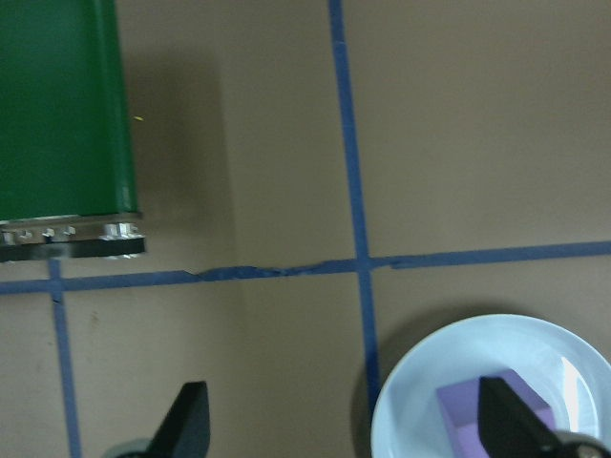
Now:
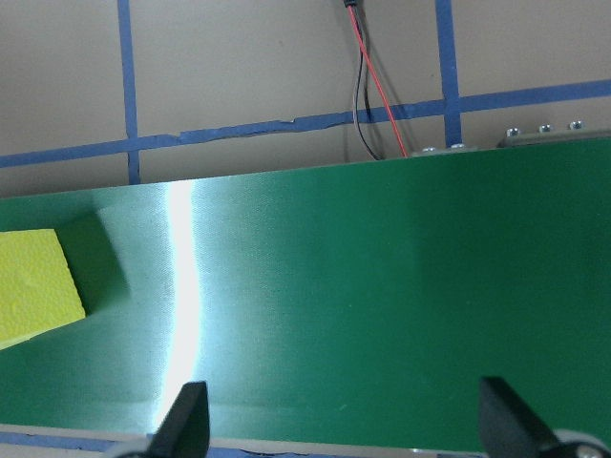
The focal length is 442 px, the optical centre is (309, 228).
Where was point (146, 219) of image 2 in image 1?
out of view
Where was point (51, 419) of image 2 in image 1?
out of view
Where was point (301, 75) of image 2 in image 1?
out of view
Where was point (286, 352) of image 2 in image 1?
out of view
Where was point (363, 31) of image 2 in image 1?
out of view
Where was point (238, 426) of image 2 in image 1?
out of view
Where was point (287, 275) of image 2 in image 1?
out of view
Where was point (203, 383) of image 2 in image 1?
on the gripper
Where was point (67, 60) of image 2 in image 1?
out of view
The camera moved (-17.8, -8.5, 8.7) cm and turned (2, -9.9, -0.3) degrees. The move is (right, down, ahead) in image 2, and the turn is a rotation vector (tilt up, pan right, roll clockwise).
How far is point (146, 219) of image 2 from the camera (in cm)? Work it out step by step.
In image 1: out of view, so can't triangulate
Depth by eye ≈ 25.9 cm
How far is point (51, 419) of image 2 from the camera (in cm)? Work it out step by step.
In image 1: out of view, so can't triangulate
Depth by eye ≈ 27.6 cm
